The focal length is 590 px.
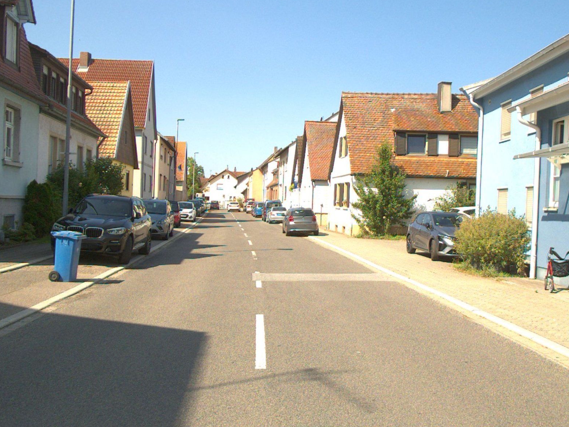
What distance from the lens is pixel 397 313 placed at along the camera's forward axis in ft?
28.9

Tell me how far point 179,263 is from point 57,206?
779cm

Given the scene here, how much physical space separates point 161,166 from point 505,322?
2125 inches

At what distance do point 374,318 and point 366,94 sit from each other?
87.4 ft

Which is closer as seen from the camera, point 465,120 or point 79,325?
point 79,325

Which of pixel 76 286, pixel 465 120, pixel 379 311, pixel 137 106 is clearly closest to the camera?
pixel 379 311

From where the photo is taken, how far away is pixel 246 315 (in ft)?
28.3

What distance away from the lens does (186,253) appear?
1951 centimetres

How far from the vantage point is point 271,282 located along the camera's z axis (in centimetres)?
1258

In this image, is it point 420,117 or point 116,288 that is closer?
point 116,288

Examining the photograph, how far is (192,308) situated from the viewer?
920cm

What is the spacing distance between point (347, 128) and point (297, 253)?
14177 mm

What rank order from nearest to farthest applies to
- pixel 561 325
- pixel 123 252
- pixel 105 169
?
pixel 561 325, pixel 123 252, pixel 105 169

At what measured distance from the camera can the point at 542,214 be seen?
43.6 ft

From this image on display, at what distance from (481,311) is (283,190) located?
195 feet

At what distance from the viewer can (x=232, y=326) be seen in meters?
7.86

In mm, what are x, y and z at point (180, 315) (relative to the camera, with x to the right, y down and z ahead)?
(-1500, 1399, 8587)

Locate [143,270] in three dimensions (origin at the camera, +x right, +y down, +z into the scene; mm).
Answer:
(-3436, 1331, 14529)

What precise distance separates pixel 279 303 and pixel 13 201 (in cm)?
1294

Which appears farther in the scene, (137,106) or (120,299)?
(137,106)

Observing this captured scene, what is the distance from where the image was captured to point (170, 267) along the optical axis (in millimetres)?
15518

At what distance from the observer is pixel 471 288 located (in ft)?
37.4

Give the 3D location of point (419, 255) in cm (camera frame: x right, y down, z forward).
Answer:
(438, 130, 1902)
